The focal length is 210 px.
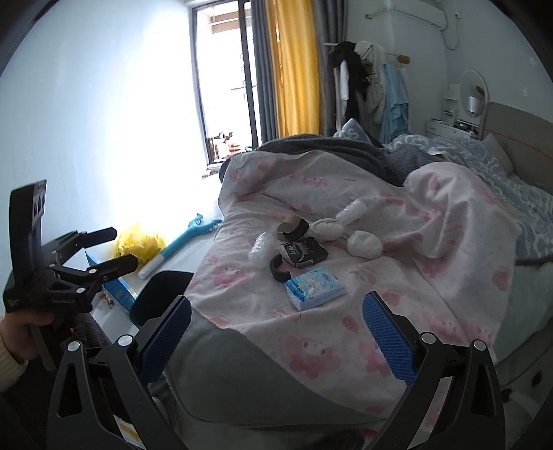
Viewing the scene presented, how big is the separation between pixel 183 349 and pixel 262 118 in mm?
2094

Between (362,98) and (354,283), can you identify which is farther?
(362,98)

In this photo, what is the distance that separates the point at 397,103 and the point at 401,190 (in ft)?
5.794

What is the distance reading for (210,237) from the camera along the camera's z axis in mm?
1263

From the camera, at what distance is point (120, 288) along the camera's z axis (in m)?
0.691

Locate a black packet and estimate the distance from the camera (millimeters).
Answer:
[304, 254], 348 millimeters

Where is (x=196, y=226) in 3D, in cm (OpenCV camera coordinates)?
(-50.6, -4.0, 128.6)

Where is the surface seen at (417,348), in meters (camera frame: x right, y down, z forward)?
(0.056, 0.046, 0.061)

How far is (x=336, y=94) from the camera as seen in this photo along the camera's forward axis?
1577 millimetres

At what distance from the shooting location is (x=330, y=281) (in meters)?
0.285

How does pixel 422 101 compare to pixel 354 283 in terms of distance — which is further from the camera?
pixel 422 101

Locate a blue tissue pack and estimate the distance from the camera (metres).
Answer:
(315,286), 0.280 metres

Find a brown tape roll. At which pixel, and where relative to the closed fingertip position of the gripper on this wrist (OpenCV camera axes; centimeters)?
(292, 227), offset (3.1, -4.8, 28.5)

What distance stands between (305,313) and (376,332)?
164 millimetres

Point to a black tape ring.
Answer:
(279,267)

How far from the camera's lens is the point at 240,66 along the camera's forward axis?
2.005m

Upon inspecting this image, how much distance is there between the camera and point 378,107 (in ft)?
5.627

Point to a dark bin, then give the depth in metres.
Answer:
(159, 294), 0.604 metres

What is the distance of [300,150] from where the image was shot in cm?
54.5

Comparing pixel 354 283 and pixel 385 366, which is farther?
pixel 354 283

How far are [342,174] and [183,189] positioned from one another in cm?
177.2

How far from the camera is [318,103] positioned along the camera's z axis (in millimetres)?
1810
